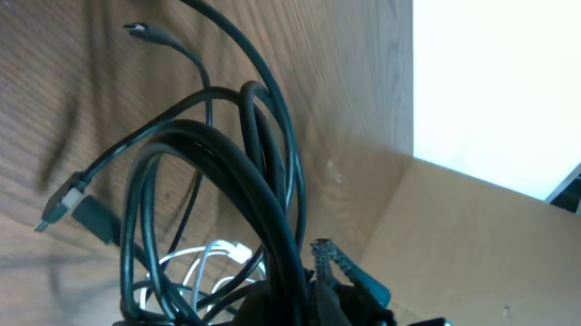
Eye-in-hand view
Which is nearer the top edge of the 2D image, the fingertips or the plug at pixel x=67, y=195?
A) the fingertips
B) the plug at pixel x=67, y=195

B

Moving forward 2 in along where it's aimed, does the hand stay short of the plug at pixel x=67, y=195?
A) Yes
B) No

A

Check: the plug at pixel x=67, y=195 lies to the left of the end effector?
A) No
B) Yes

B

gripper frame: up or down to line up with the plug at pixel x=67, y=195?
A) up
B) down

B

